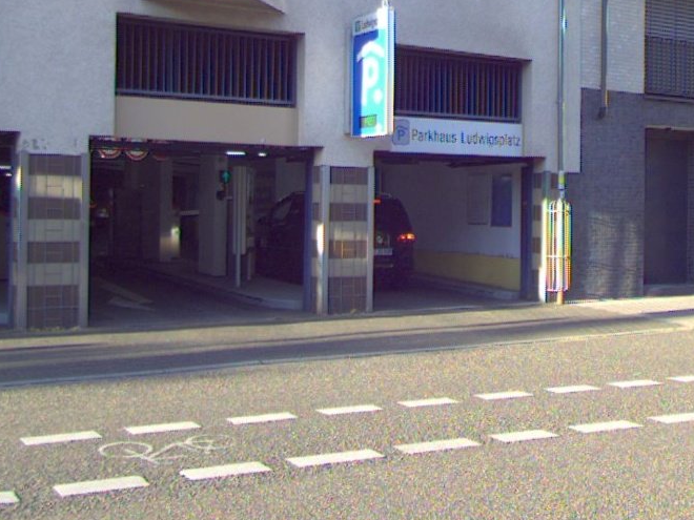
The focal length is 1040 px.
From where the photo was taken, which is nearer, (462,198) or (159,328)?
(159,328)

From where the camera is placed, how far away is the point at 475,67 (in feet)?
52.2

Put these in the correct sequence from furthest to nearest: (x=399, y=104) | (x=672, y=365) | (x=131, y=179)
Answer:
(x=131, y=179) → (x=399, y=104) → (x=672, y=365)

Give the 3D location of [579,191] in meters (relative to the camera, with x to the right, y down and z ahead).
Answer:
(3.83, -1.08, 16.69)

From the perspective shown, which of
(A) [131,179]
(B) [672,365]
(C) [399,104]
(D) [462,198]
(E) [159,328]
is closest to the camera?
(B) [672,365]

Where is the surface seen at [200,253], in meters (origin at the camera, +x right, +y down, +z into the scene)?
(-2.61, -0.13, 19.07)

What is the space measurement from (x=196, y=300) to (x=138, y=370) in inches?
213

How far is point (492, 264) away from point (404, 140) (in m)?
3.59

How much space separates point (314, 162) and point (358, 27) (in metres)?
1.86

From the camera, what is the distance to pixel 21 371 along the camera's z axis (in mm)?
10015

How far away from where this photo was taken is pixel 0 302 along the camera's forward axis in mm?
12754

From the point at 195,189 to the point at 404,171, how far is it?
13.4 ft

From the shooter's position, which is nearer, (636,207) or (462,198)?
(636,207)

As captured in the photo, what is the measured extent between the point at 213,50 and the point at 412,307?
6.58 metres

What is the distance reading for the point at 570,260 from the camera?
658 inches

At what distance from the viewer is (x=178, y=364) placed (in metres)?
10.4

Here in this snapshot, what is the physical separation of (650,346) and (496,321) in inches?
104

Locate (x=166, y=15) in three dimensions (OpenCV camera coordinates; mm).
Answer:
(-2309, -3057, 13497)

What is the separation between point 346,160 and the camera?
1456 centimetres

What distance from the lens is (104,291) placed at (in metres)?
16.3

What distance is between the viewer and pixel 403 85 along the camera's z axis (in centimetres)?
1665

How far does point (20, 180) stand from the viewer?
12541mm
